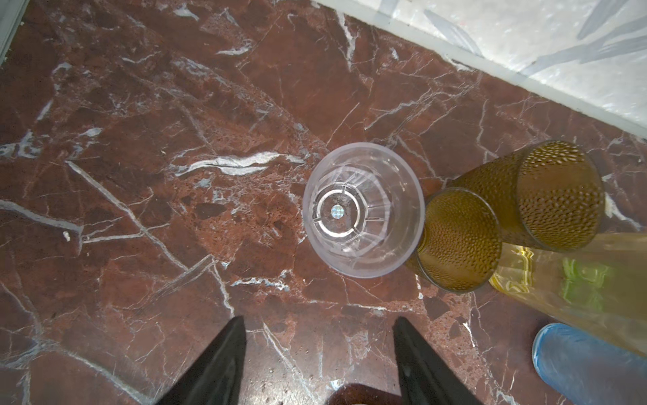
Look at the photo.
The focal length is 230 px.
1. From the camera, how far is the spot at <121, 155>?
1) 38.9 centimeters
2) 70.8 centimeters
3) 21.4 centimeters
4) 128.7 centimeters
3)
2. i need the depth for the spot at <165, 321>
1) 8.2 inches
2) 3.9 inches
1)
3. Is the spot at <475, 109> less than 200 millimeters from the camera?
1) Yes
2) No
2)
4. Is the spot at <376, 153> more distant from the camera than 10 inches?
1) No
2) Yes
1)
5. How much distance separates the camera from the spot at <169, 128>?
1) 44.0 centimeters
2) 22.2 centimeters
2)
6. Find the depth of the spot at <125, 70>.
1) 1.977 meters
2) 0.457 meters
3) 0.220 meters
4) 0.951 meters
3)
